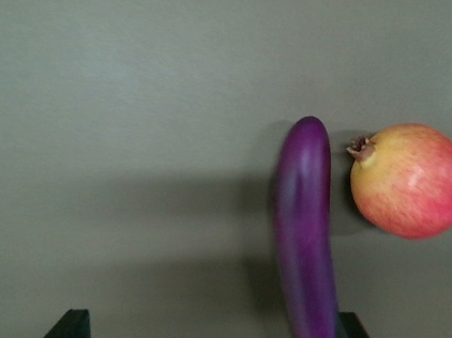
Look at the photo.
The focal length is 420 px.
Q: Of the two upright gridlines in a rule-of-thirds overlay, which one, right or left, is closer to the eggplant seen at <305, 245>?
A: right
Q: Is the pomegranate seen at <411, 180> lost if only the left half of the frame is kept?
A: yes
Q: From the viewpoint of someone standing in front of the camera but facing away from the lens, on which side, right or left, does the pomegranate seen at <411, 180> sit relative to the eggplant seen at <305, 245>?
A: right
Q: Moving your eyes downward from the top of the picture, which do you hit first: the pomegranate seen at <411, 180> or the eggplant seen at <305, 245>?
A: the pomegranate
